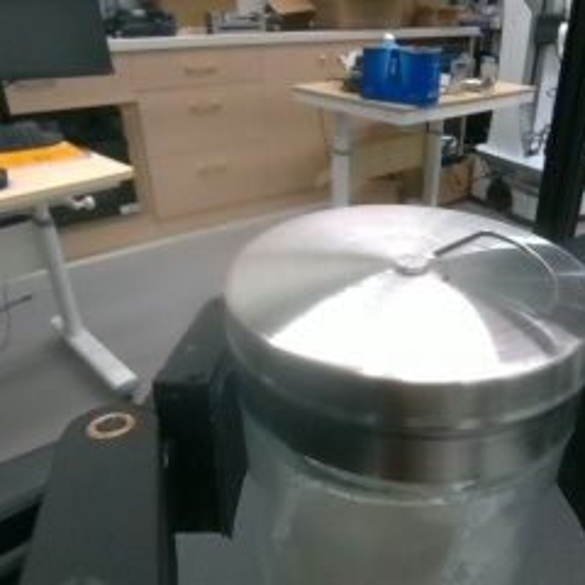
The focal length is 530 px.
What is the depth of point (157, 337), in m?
1.725
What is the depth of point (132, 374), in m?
1.480
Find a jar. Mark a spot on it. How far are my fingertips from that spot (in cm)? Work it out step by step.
Where the fingertips would meet: at (379, 328), depth: about 11.4 cm
Jar: at (415, 403), depth: about 6.5 cm
Ahead = object depth - fingertip depth = 6.5 - 11.4 = -4.9 cm
Right of the fingertips: about 0.0 cm
Down from the fingertips: about 0.6 cm
Total distance = sqrt(ahead^2 + right^2 + down^2) = sqrt((-4.9)^2 + 0.0^2 + 0.6^2) = 4.9 cm
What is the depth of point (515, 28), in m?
2.404
